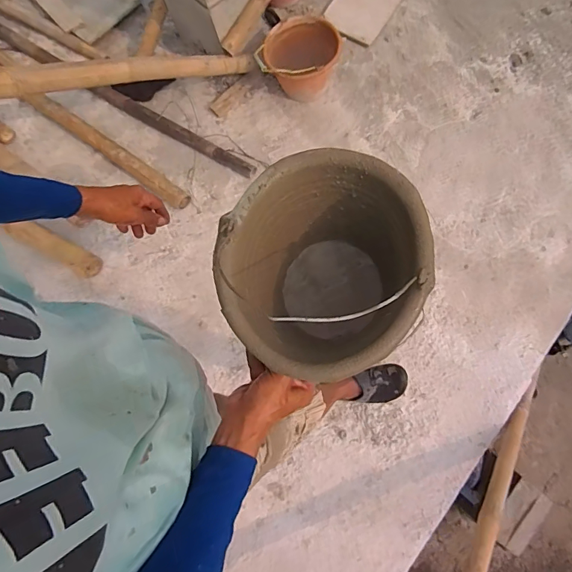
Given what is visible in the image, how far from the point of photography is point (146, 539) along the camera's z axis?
42.2 centimetres

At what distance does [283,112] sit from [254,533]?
4.701 feet

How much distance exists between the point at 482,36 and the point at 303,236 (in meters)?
1.524

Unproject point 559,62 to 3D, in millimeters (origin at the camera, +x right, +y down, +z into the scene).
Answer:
(1086, -889, 1476)

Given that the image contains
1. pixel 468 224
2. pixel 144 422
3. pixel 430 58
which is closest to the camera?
pixel 144 422

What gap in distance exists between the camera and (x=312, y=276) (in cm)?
61.2

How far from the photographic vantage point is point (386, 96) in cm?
152.1

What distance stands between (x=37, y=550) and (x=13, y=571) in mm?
13

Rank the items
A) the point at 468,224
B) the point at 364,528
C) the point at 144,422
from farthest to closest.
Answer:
the point at 468,224
the point at 364,528
the point at 144,422

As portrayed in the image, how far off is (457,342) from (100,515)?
1256mm

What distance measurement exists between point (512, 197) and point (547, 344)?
53.3 centimetres

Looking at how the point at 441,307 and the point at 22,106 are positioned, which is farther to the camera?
the point at 22,106

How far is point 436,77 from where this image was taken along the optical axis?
1.515 meters

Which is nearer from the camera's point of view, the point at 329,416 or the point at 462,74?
the point at 329,416

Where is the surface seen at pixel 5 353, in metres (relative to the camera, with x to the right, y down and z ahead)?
(-0.162, 0.038, 0.261)

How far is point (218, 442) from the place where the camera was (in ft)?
1.533

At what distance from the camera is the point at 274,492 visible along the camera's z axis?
128.6 cm

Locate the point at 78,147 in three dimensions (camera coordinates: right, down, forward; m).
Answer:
(-0.761, -0.520, 1.585)

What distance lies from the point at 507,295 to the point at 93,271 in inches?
55.14

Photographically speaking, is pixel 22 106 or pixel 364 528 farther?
pixel 22 106

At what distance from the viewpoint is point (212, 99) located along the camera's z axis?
158.5 cm

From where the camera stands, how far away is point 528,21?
1.514 metres

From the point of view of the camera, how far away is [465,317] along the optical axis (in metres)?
1.340
